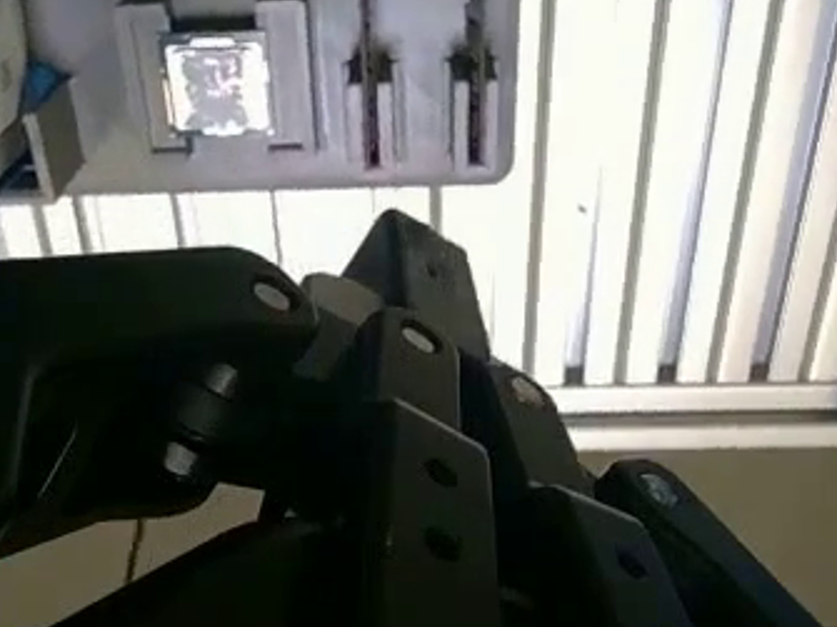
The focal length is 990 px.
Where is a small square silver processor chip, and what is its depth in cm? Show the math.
Pixel: (218, 78)
Opposite edges: (214, 32), (220, 137)
Apparent size = √((220 - 214)² + (137 - 32)²) = 105 px
Physical size ≈ 3.6 cm
Distance = focal length × physical size / apparent size = 990 × 3.6 / 105 = 33.9 cm
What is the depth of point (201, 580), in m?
0.08
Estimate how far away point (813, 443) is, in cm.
43.5
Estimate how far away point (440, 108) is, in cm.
35.3
